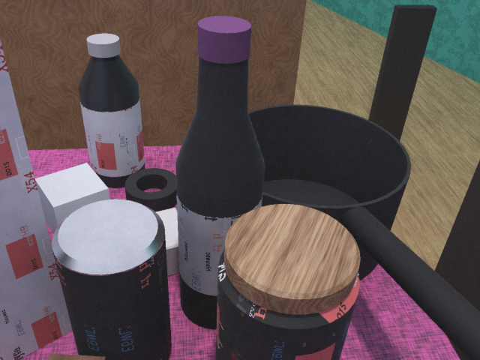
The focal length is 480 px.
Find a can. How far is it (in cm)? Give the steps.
Pixel: (115, 280)
Endpoints: (61, 284), (167, 277)
Span in pixels = √((167 - 61)² + (284 - 277)²) = 106 px
Physical span ≈ 6.3 cm
Distance from the camera = focal length × physical span / span in pixels = 480 × 6.3 / 106 = 28.5 cm
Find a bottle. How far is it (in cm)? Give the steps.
Pixel: (215, 163)
Endpoints: (176, 172), (264, 172)
Span in pixels = 264 - 176 = 88 px
Physical span ≈ 5.7 cm
Distance from the camera = focal length × physical span / span in pixels = 480 × 5.7 / 88 = 31.1 cm
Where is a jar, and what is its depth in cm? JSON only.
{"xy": [286, 286], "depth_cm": 22.8}
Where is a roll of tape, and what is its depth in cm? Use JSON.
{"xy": [151, 182], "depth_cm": 51.7}
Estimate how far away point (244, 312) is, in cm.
23.9
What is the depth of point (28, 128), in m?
0.829
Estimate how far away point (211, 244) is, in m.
0.323
